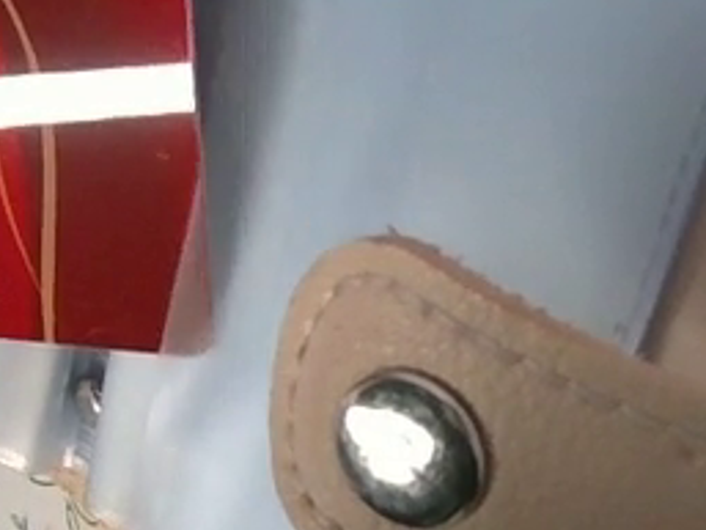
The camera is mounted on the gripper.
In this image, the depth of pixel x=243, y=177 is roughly five inches.
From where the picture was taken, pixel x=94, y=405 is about six inches away.
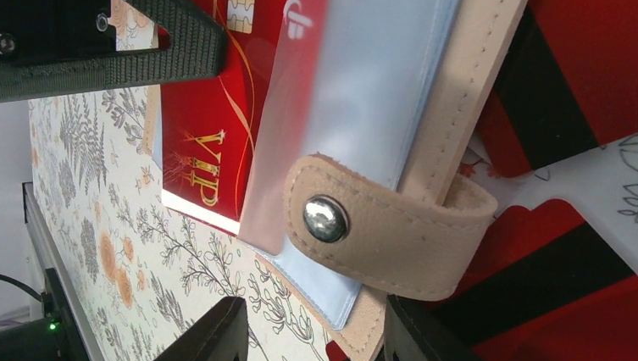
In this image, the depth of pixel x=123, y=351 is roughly eleven inches.
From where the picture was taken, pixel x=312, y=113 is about four inches away.
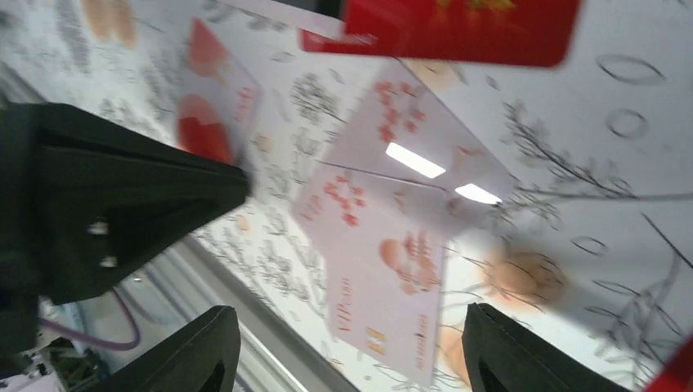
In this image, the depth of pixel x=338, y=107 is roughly five inches.
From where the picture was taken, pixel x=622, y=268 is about three inches away.
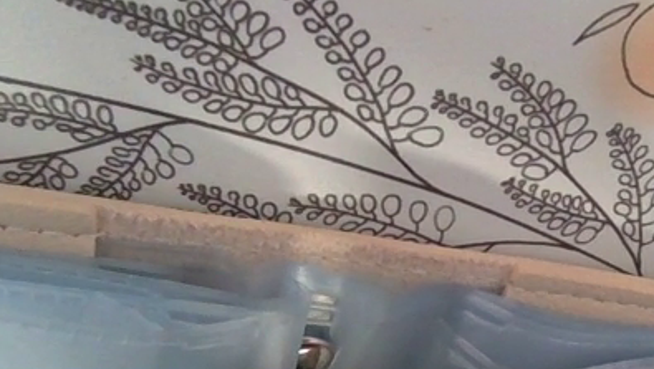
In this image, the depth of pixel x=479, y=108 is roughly three inches.
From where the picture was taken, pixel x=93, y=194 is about three inches away.
